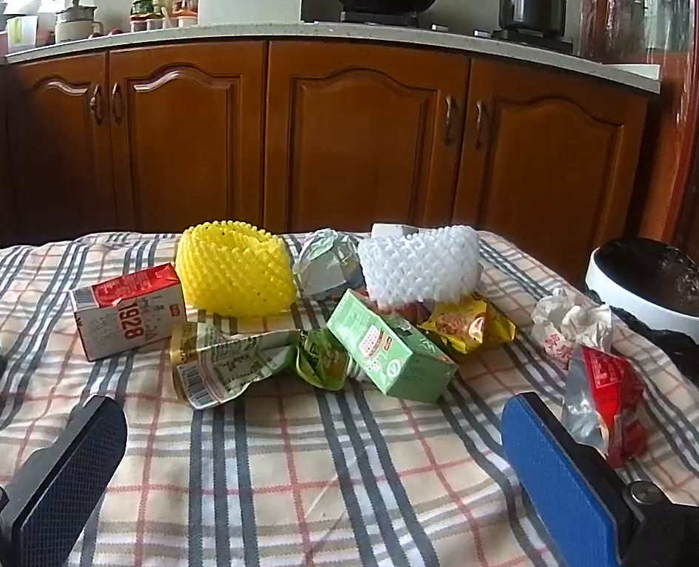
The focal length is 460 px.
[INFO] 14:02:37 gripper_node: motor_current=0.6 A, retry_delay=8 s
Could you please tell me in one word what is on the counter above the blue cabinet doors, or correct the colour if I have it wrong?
Brown
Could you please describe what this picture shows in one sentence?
Two gripper fingers face an assortment of empty-looking boxes, crumpled wrappers and yellow and white foam netting, with wooden cabinets behind.
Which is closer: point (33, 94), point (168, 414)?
point (168, 414)
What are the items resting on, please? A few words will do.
A plaid cloth
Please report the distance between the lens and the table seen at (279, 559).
21.1 cm
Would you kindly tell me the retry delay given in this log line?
8 s
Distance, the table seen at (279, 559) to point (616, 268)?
54.4 cm
